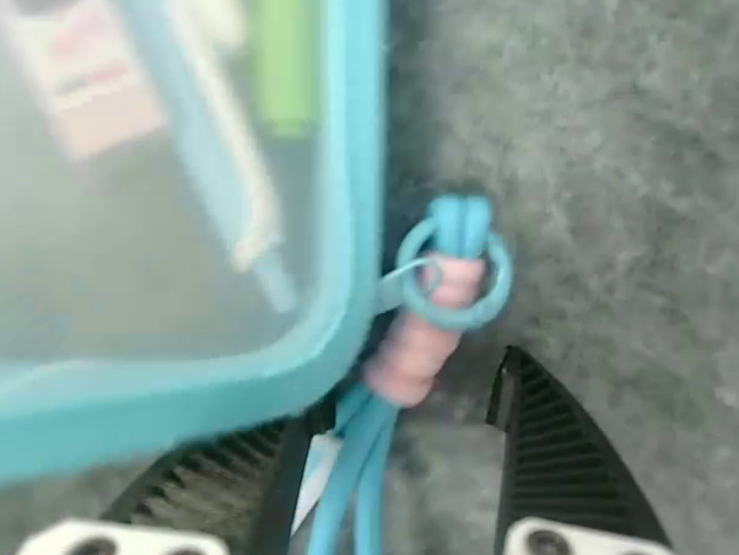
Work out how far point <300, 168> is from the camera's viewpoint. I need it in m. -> Approximately 0.130 metres.
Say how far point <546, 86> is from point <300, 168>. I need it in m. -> roughly 0.061 metres
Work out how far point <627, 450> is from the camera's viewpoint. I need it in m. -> 0.137 metres, roughly.
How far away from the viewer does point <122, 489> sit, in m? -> Maybe 0.145 metres.
